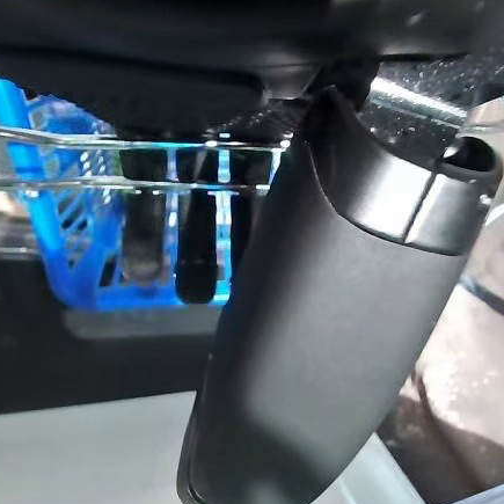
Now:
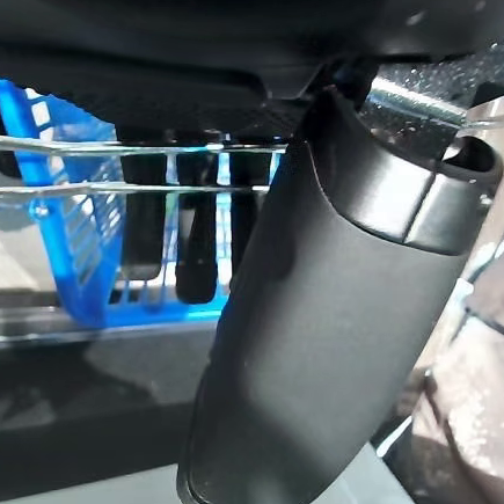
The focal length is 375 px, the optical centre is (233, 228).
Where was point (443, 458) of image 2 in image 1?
[414, 413]
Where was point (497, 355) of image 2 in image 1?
[475, 320]
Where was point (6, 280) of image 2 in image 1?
[10, 202]
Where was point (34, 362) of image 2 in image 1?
[35, 276]
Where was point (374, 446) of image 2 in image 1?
hidden
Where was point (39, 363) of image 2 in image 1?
[41, 278]
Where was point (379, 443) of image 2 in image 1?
hidden
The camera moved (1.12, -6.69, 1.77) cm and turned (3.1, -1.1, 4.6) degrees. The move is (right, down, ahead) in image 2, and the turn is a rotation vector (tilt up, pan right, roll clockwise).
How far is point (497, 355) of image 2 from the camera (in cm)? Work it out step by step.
Same point in image 1: (475, 320)
Lens distortion: small
With the camera's turn undone = (475, 320) rotated by (-3.1, 1.1, -4.6) degrees = (496, 322)
Parallax in y = 322 - 355 = -33 px
Pixels from centre = 322 - 228 = 94 px
Depth = (focal length * move down - pixels from centre * move ahead) / parallax = (375 * (-6.69) - 94 * 1.77) / (-33) = (-2508.75 - 166.38) / (-33) = -2675.13 / (-33) = 81.1 cm
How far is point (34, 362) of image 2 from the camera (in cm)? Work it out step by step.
Same point in image 1: (35, 276)
Lens distortion: small
With the camera's turn undone = (35, 276) rotated by (-3.1, 1.1, -4.6) degrees = (48, 312)
Parallax in y = 312 - 362 = -50 px
Pixels from centre = 312 - 228 = 84 px
Depth = (focal length * move down - pixels from centre * move ahead) / parallax = (375 * (-6.69) - 84 * 1.77) / (-50) = (-2508.75 - 148.68) / (-50) = -2657.43 / (-50) = 53.1 cm
